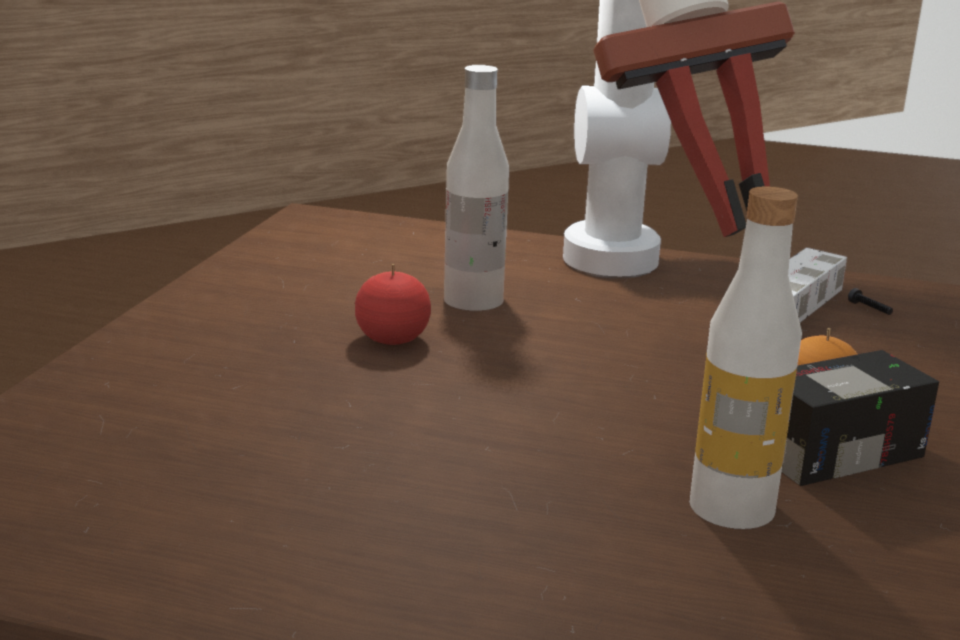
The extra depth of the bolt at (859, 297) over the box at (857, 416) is thirty-four centimetres.
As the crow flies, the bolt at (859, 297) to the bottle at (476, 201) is forty-one centimetres.
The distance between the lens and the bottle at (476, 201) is one hundred thirteen centimetres.
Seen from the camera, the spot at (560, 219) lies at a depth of four hundred twenty-nine centimetres.
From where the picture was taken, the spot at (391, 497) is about eighty-four centimetres away.
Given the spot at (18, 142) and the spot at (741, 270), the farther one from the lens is the spot at (18, 142).
